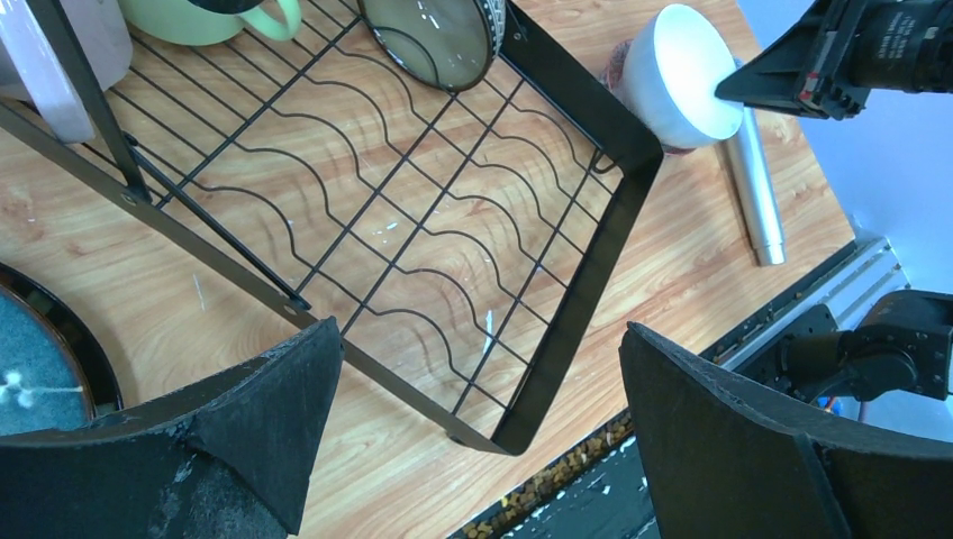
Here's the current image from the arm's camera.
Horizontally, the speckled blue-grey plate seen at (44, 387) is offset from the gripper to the left.
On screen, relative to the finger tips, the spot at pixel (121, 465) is lower.
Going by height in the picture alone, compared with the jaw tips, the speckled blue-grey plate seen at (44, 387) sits lower.
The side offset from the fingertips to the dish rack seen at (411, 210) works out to 5.5 centimeters left.
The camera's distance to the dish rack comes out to 36.6 centimeters.
